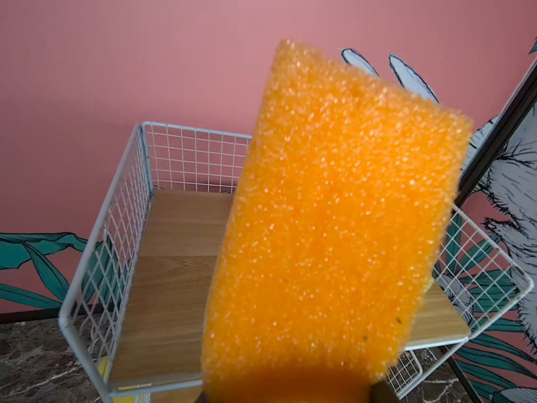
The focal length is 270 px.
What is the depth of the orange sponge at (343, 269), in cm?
7.5
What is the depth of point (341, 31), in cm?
44.2
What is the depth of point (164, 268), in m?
0.224
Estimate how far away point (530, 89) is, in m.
0.566
